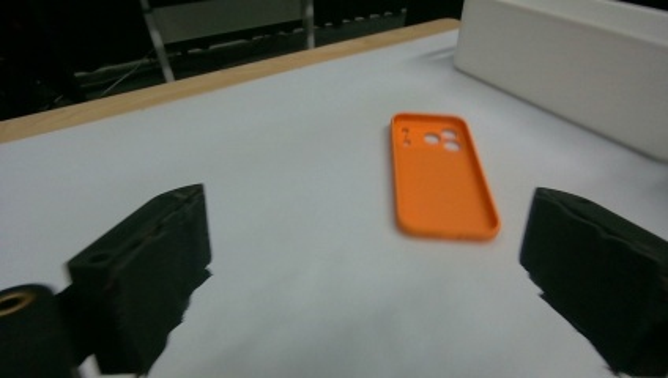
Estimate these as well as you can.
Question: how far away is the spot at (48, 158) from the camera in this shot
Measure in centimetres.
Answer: 31.1 cm

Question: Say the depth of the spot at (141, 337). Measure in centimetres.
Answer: 6.4 cm

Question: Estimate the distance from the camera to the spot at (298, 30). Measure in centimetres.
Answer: 219.1 cm

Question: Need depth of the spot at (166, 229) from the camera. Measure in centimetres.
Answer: 7.1 cm

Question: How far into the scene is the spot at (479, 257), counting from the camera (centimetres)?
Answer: 23.5 cm

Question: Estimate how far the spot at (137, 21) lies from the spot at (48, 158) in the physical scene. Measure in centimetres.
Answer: 173.8 cm

